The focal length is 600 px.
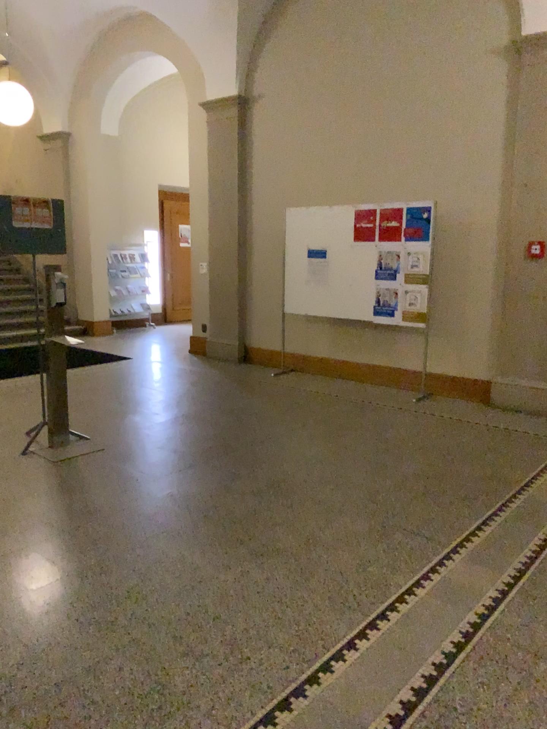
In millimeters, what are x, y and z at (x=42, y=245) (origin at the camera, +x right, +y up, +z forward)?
(-1682, 818, 4430)

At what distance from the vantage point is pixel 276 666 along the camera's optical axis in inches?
83.9

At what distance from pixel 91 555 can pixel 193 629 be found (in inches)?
30.9

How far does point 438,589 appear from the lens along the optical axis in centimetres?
263

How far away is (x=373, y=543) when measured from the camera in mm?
3018

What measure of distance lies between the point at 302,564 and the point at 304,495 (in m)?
0.80

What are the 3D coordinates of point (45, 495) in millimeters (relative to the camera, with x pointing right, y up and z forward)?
(-1331, -817, 3551)

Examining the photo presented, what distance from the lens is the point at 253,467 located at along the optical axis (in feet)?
13.4

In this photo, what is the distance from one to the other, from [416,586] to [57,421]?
8.94ft

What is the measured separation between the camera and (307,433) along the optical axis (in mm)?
4785

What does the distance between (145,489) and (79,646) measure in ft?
4.79

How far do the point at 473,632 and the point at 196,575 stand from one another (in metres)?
1.18

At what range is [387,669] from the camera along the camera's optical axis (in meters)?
2.12

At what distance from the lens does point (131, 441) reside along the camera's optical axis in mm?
4500

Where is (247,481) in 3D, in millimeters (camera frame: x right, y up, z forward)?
(-155, -789, 3824)

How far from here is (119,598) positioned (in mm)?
2527

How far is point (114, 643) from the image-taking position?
224 centimetres
